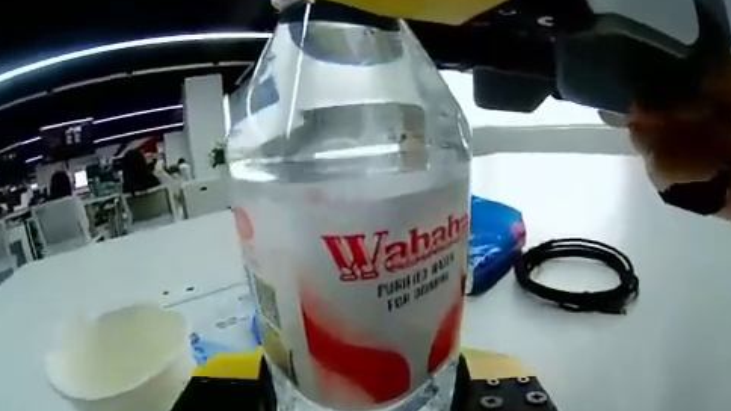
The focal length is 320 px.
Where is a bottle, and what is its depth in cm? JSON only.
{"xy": [348, 153], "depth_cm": 6.1}
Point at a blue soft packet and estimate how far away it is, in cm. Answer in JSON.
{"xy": [499, 231], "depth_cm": 28.4}
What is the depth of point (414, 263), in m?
0.067
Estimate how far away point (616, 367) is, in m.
0.128
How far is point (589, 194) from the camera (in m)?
0.501
